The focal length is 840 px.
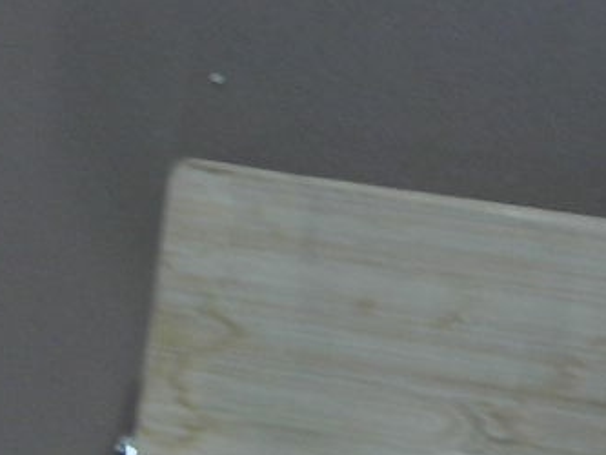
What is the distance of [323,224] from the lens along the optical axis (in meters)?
0.182

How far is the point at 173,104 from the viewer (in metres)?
0.203

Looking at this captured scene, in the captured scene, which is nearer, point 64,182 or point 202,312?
point 202,312

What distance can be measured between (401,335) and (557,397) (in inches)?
1.40

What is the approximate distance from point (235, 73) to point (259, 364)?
0.069 meters

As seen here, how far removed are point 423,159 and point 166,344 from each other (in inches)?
2.83

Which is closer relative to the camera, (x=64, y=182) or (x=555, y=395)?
(x=555, y=395)

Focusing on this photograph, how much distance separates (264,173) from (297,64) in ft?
0.106

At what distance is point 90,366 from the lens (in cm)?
20.6

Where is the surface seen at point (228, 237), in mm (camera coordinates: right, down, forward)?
(-16, 2, 184)

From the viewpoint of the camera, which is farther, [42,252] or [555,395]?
[42,252]

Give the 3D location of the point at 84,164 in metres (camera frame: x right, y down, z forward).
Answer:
(-0.052, -0.015, 0.206)

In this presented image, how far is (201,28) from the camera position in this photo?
20.2cm

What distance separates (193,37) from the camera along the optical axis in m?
0.202

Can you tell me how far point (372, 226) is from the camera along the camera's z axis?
18.1 centimetres

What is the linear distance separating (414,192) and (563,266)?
1.40 inches

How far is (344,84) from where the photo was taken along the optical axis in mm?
199

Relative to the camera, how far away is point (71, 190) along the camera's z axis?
0.677ft

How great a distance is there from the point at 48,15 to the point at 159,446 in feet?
0.345

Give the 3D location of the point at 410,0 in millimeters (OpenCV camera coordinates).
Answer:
(26, -54, 197)

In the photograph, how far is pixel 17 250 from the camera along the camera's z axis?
0.683 ft
